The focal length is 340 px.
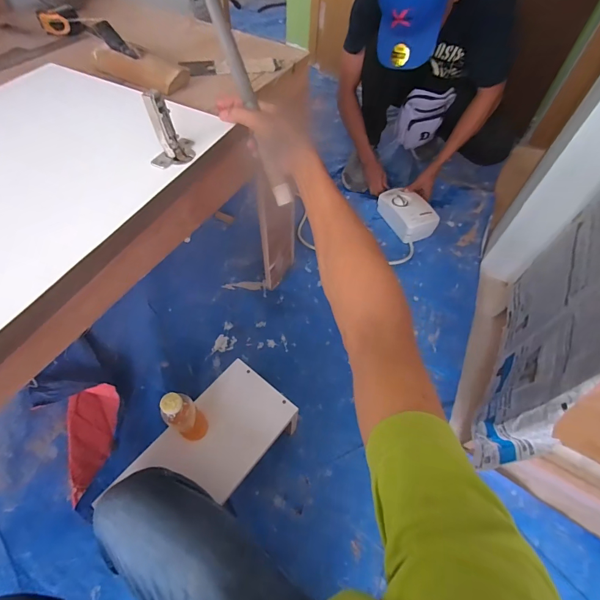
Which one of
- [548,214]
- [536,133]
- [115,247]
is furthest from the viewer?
[536,133]

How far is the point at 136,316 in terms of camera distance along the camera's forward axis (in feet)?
3.254

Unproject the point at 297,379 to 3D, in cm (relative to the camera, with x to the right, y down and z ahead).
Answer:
(-0.6, 21.9, 94.2)

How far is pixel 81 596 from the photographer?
25.47 inches

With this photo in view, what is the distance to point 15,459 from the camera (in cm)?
74.6

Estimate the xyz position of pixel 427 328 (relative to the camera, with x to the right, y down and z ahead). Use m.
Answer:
(0.397, 0.089, 1.064)

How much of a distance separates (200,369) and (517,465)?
851 mm

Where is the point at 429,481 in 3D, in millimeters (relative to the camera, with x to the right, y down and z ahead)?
(78, 110, 207)

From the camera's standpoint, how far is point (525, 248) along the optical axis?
101.0 cm

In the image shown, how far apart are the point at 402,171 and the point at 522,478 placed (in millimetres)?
1186

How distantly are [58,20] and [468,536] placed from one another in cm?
95.1

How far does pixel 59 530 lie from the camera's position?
27.48 inches

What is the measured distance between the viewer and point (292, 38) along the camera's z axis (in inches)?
80.90

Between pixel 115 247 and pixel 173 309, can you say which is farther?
pixel 173 309

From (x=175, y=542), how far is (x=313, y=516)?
0.387m

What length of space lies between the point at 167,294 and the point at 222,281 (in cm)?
16.9

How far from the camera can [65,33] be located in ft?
2.119

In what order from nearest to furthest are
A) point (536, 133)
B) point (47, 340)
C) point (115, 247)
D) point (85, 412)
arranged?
1. point (115, 247)
2. point (47, 340)
3. point (85, 412)
4. point (536, 133)

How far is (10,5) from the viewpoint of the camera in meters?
0.743

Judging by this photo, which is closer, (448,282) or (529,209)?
(529,209)

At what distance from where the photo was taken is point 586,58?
132.9 centimetres

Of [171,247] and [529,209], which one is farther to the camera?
[529,209]

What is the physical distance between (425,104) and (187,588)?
1.406 m
